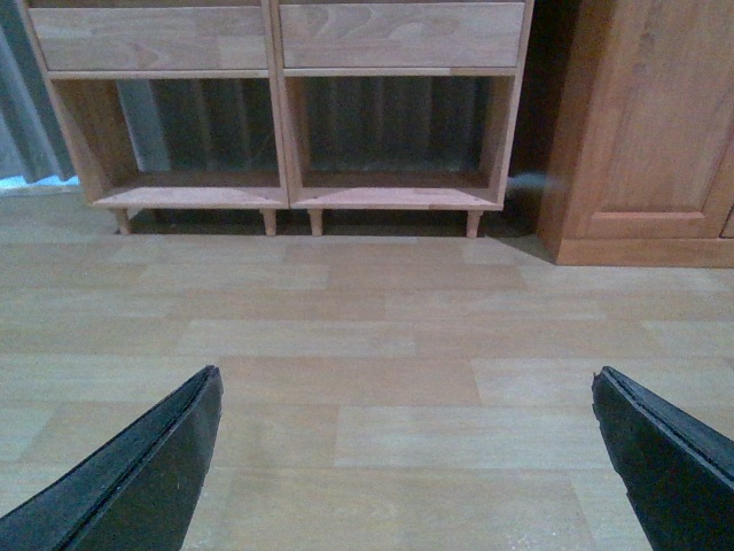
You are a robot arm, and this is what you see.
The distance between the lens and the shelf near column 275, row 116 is 1.17 m.
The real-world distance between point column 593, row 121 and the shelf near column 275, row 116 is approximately 0.76 m.
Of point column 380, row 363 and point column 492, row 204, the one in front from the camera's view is point column 380, row 363.
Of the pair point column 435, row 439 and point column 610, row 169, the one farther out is point column 610, row 169.
